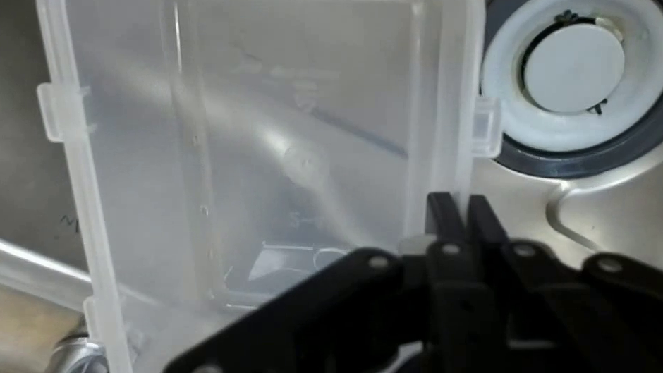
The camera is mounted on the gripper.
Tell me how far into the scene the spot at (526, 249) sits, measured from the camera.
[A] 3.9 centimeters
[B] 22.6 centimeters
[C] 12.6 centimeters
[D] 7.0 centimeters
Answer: C
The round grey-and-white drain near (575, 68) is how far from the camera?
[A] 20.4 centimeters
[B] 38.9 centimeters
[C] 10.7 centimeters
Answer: B
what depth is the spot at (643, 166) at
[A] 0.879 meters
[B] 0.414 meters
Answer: B
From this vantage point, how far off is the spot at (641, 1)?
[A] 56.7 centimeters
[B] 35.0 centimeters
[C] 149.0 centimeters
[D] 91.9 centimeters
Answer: B
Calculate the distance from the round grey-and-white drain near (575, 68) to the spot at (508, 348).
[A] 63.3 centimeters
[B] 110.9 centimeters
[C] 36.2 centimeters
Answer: C
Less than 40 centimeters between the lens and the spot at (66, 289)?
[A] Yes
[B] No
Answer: A
